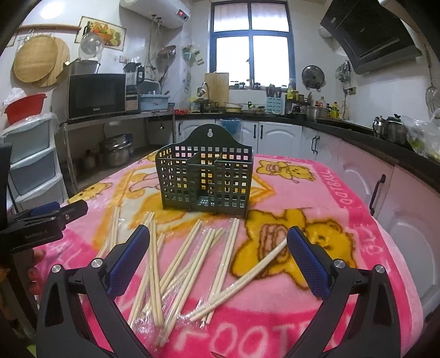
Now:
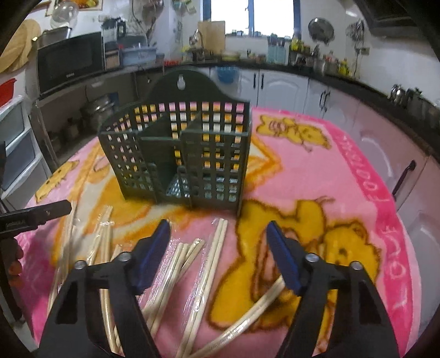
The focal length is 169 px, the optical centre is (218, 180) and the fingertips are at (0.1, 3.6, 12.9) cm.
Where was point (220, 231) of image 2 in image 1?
[235, 225]
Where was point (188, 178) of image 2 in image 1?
[215, 192]
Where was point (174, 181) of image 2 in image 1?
[204, 195]
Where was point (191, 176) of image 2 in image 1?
[217, 190]
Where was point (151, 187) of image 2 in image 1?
[188, 199]
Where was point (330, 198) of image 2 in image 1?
[309, 207]
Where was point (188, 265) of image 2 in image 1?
[216, 241]
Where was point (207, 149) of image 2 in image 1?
[228, 172]
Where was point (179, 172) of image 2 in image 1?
[210, 187]
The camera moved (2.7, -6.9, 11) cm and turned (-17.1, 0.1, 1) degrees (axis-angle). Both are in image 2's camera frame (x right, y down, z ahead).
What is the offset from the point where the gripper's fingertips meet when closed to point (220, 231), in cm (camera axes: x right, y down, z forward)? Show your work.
Same point in image 1: (235, 225)
Lens distortion: small
With the camera's turn undone = (235, 225) rotated by (17.1, -0.1, -1) degrees = (234, 173)
Disparity in y = 173 - 231 = -58 px
Pixels from centre = 173 - 180 = -7 px
Depth = (focal length * move down - pixels from centre * move ahead) / disparity = (169 * (-6.9) - (-7) * 11) / (-58) = (-1166.1 - (-77)) / (-58) = -1089.1 / (-58) = 18.8 cm
Right of the camera = (x - centre x) * depth / focal length = (220 - 218) * 18.8 / 169 = 0.2 cm
Down from the camera = (y - centre y) * depth / focal length = (231 - 180) * 18.8 / 169 = 5.7 cm
Offset = (right, down, depth) - fingertips = (0.2, 5.7, 18.8) - (0.1, 3.6, 12.9) = (0.1, 2.1, 5.9) cm
Would the fingertips close on that exact spot? no
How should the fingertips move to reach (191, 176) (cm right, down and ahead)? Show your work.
Same point in image 1: (217, 190)
Lens distortion: small
With the camera's turn undone = (217, 190) rotated by (17.1, -0.1, -1) degrees = (216, 139)
Disparity in y = 139 - 176 = -37 px
Pixels from centre = 139 - 180 = -41 px
Depth = (focal length * move down - pixels from centre * move ahead) / disparity = (169 * (-6.9) - (-41) * 11) / (-37) = (-1166.1 - (-451)) / (-37) = -715.1 / (-37) = 19.3 cm
Right of the camera = (x - centre x) * depth / focal length = (191 - 218) * 19.3 / 169 = -3.1 cm
Down from the camera = (y - centre y) * depth / focal length = (176 - 180) * 19.3 / 169 = -0.5 cm
Offset = (right, down, depth) - fingertips = (-3.1, -0.5, 19.3) - (0.1, 3.6, 12.9) = (-3.2, -4.1, 6.4) cm
Would the fingertips close on that exact spot? no
